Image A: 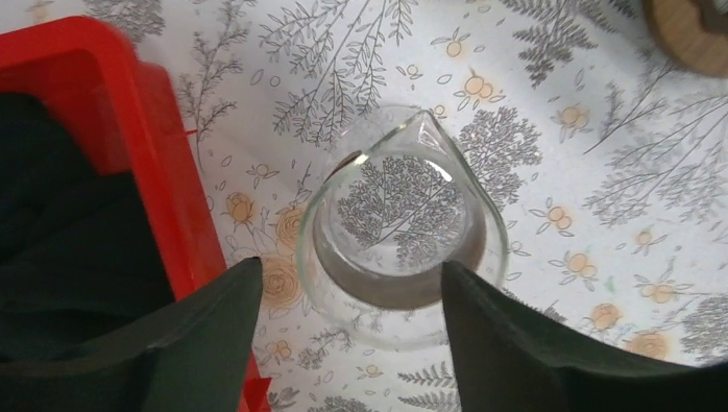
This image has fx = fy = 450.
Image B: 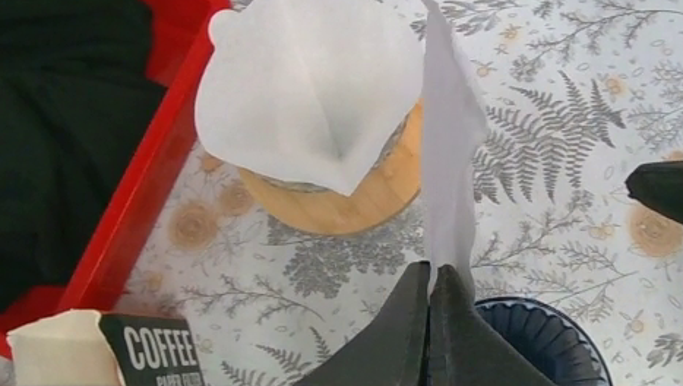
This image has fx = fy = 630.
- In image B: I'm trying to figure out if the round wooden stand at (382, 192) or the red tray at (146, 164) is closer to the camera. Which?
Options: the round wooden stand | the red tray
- the round wooden stand
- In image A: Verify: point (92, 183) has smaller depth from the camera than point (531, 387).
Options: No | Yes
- No
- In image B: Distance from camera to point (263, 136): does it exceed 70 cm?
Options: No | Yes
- No
